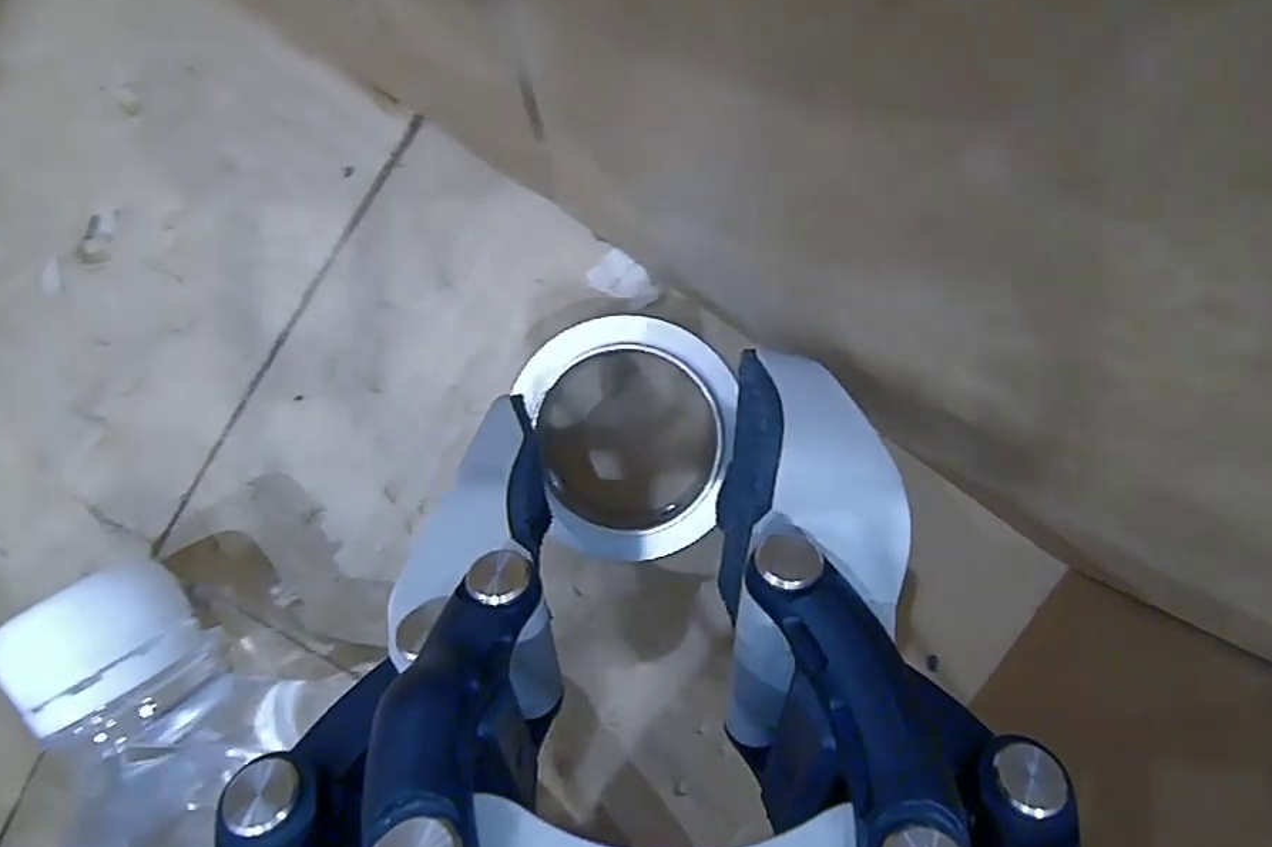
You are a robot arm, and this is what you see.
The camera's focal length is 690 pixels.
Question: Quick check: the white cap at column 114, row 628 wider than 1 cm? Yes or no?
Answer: yes

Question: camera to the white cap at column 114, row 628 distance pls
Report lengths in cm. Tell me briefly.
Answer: Depth: 11.7 cm.

